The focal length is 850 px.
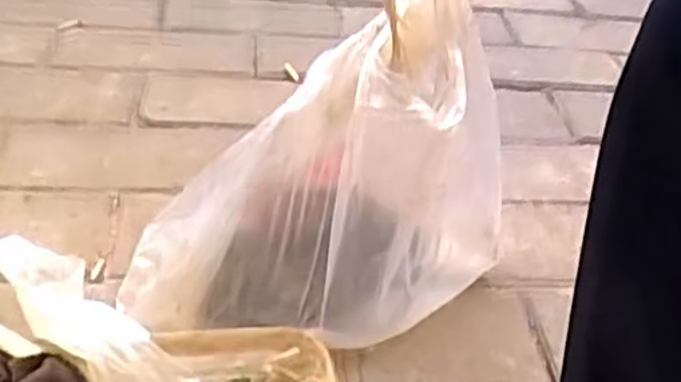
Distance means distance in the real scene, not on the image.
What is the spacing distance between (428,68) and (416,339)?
10.00 inches

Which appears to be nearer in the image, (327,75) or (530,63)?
(327,75)

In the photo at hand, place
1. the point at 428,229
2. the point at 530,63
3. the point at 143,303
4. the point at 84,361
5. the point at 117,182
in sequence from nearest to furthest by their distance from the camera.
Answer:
the point at 84,361
the point at 143,303
the point at 428,229
the point at 117,182
the point at 530,63

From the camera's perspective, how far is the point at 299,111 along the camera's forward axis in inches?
26.38

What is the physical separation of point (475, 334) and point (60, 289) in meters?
0.386

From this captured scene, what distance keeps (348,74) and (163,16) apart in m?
0.781

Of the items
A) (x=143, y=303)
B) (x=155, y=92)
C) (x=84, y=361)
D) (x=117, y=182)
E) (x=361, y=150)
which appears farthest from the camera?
(x=155, y=92)

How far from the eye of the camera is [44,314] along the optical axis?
59.6cm

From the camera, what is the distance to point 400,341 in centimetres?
78.9

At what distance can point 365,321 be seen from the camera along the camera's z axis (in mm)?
777

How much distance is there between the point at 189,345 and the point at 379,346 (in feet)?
0.680

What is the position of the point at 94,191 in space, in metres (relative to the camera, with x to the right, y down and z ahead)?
(-0.270, 0.000, 0.937)

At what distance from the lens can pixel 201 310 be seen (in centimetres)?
73.6

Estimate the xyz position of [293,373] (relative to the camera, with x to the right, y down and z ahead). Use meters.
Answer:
(-0.034, 0.135, 0.635)

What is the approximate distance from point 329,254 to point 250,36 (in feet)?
2.181

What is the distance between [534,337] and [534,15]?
2.675 ft

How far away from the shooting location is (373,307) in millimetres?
777

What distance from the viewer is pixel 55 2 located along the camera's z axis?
1.373m

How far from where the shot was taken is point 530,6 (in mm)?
1505

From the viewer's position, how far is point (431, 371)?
770 millimetres

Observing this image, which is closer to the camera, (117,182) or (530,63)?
(117,182)

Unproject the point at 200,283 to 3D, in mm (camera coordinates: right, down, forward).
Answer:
(-118, 78, 722)

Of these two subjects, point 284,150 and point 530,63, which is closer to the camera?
point 284,150
